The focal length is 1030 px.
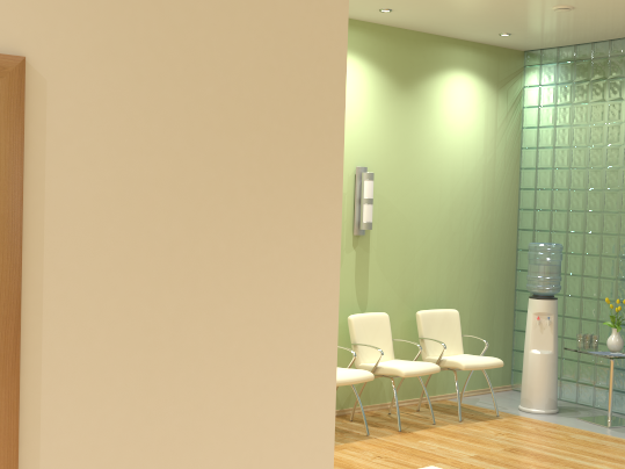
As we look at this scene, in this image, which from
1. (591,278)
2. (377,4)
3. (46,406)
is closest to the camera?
(46,406)

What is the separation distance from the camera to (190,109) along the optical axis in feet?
8.92

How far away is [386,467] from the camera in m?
7.08

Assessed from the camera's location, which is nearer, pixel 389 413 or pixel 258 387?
pixel 258 387

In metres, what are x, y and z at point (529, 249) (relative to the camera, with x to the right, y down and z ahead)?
(1.93, 0.13, 9.21)

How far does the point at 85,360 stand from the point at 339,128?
1045 millimetres

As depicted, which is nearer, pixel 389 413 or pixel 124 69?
pixel 124 69

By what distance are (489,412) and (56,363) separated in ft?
23.2

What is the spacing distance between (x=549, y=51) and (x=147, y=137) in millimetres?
7950

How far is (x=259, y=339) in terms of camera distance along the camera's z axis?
2905mm

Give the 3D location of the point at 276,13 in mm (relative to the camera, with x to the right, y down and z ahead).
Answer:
(-102, -620, 2896)

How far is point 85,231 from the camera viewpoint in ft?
8.29

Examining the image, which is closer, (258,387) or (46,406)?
(46,406)

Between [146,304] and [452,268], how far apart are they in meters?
7.20

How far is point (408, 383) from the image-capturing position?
932 centimetres

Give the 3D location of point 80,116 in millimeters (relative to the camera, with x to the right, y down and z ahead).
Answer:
(-568, -288, 2506)

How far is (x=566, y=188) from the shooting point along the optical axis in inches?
385

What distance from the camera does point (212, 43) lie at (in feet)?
9.04

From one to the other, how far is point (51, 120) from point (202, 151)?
44cm

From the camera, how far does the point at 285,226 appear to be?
2952 millimetres

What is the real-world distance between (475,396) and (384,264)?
1.80 metres

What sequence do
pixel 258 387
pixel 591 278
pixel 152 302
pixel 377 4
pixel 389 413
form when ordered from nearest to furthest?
1. pixel 152 302
2. pixel 258 387
3. pixel 377 4
4. pixel 389 413
5. pixel 591 278

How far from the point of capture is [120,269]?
2.60 m
